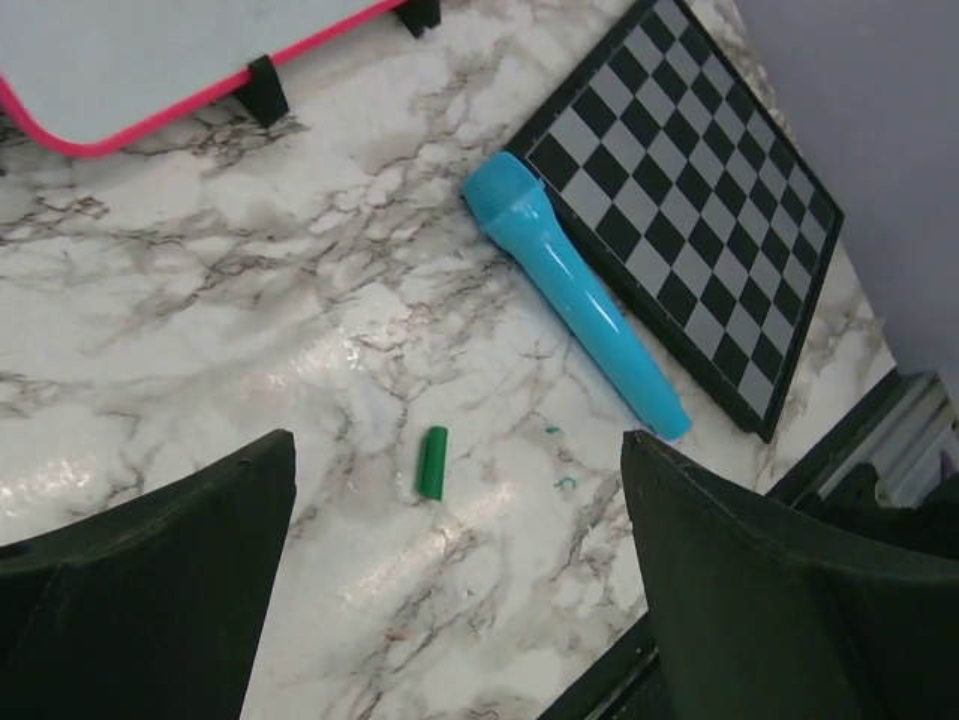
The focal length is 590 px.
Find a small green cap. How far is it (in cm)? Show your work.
Location: (435, 443)
Opposite edges: (429, 496), (435, 426)
Span in the image = √((435 - 429)² + (496 - 426)²) = 70 px
True span ≈ 4.0 cm
Distance from the camera = focal length × true span / span in the image = 590 × 4.0 / 70 = 33.7 cm
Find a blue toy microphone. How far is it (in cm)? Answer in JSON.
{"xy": [507, 201], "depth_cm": 36.3}
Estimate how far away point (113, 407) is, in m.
0.269
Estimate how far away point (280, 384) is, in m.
0.311
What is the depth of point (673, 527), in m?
0.109
